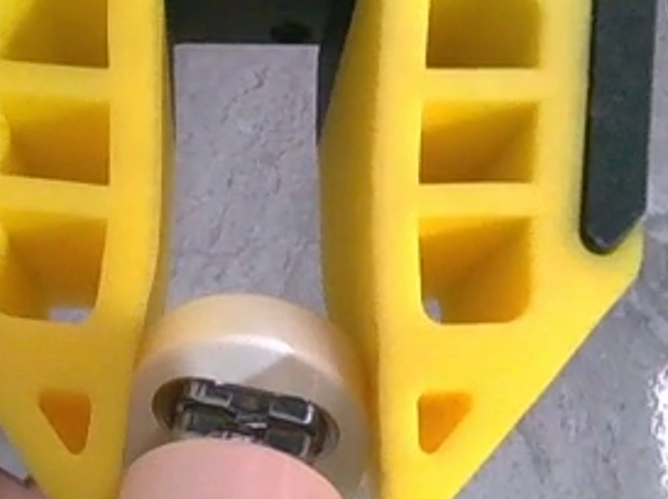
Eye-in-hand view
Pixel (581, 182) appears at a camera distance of 3.7 inches.
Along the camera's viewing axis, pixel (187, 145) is 13.4 inches out.
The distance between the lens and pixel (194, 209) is 12.8 inches.
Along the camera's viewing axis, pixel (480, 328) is 3.6 inches out.
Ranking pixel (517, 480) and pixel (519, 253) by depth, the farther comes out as pixel (517, 480).
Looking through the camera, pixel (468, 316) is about 3.9 inches away.
